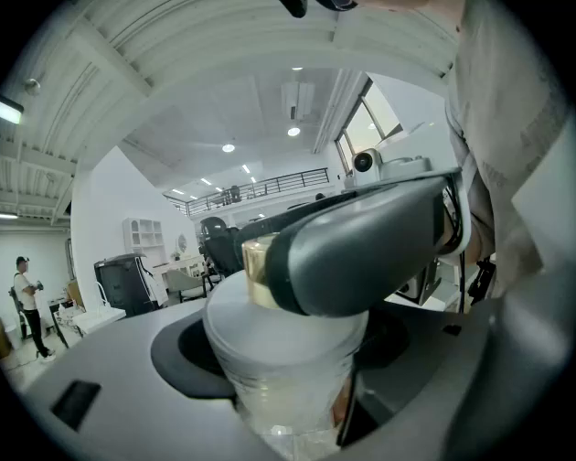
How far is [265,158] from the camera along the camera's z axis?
6633 mm

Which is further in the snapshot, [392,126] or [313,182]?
[313,182]

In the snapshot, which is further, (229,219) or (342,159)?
(229,219)

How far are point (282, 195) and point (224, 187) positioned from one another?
10.563 feet

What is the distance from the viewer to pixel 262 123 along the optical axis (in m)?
4.850

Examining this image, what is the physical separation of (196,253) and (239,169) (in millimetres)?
4682

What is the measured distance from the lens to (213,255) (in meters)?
1.206

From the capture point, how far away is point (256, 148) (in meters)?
6.141

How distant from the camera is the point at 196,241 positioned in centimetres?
482.5

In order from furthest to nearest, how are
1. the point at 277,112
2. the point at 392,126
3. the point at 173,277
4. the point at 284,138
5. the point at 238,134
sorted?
the point at 284,138, the point at 238,134, the point at 277,112, the point at 392,126, the point at 173,277

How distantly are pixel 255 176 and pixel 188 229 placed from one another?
421.9 centimetres

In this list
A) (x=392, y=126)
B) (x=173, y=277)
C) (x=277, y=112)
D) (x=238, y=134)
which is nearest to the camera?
(x=173, y=277)

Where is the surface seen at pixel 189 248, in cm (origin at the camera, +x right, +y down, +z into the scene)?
(-343.9, 63.4, 419.8)

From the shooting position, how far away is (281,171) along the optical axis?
666.3 cm

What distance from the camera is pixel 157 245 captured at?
264.1 cm

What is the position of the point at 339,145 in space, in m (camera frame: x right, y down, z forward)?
(2.326, -3.788, 5.400)

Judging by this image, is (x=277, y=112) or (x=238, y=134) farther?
(x=238, y=134)

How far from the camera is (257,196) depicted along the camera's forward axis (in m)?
6.691

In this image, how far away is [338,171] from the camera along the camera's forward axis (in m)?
5.616

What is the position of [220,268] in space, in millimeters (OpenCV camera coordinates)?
(-638, 363, 1209)

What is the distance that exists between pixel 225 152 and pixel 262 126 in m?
2.231

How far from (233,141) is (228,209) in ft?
10.758

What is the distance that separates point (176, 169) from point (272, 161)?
5294 mm
